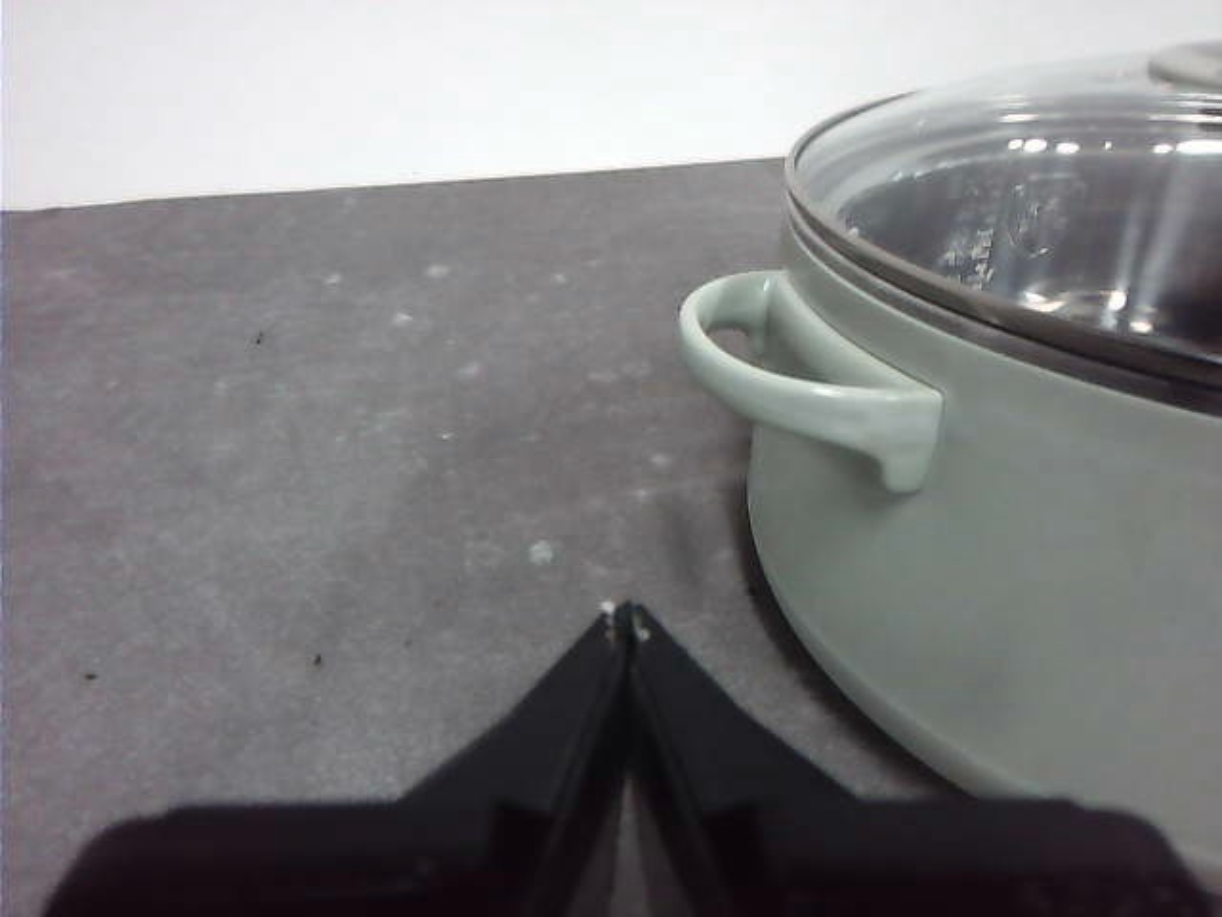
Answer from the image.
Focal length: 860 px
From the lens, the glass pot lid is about 0.316 metres away.
